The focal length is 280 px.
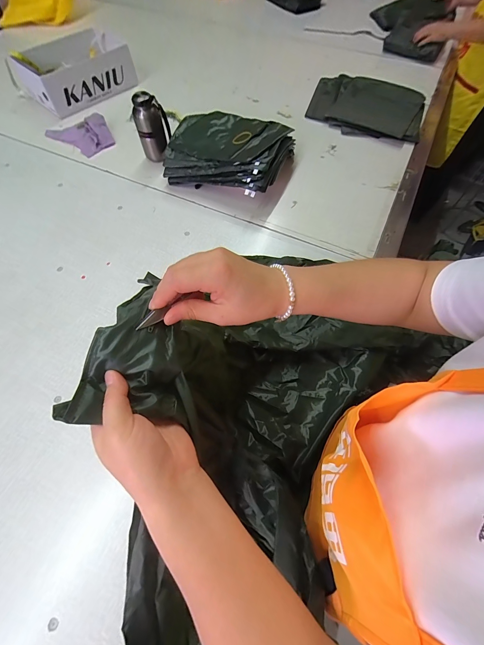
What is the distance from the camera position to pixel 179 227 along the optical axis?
0.753 m

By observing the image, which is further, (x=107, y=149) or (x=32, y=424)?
(x=107, y=149)

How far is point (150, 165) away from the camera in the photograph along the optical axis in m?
0.860

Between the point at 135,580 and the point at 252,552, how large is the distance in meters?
0.145

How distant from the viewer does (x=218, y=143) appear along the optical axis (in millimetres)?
816

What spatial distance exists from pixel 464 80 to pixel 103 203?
1.683 metres

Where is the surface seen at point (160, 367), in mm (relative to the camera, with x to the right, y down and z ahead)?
(-70, 39, 237)

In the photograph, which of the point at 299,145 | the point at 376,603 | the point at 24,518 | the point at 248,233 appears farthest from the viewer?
the point at 299,145

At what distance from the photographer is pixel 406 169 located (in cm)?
85.8

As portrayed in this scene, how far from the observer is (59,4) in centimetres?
134.2

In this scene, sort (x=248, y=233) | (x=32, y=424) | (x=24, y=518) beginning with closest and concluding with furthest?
1. (x=24, y=518)
2. (x=32, y=424)
3. (x=248, y=233)

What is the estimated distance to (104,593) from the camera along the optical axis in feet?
1.350

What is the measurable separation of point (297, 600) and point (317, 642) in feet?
0.089

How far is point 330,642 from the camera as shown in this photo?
0.229 metres

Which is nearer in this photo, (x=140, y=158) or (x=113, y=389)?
(x=113, y=389)

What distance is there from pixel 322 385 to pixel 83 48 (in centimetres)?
143.9

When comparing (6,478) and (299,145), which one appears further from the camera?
(299,145)

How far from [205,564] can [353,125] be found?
117.6cm

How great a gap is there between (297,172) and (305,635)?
0.932 meters

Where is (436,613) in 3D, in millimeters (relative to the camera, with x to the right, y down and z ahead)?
(105, 157, 149)

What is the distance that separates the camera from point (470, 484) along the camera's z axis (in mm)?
174

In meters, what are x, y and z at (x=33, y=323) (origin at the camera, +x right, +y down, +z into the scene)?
(-0.464, 0.003, 0.617)

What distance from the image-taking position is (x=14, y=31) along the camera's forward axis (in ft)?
4.599
